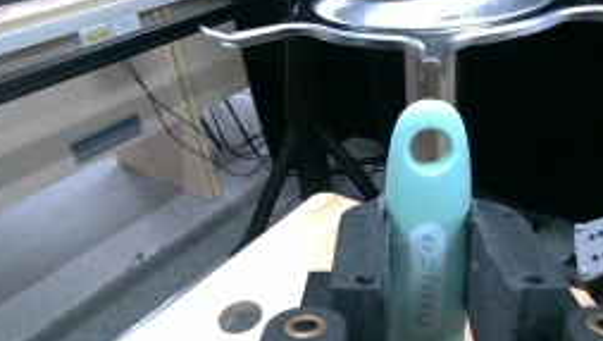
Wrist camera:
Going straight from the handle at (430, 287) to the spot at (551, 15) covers 0.07m.
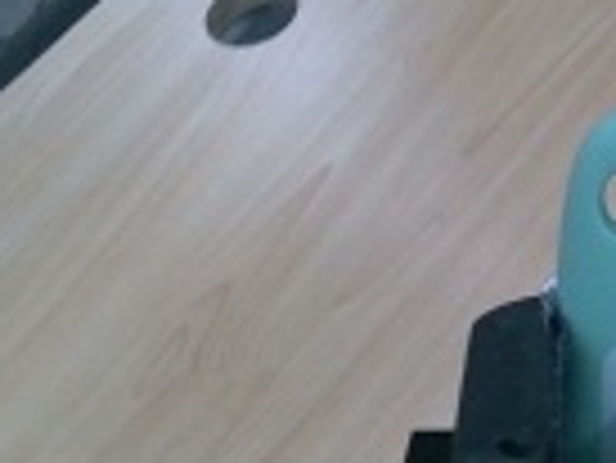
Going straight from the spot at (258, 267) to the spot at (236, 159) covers 0.06m.
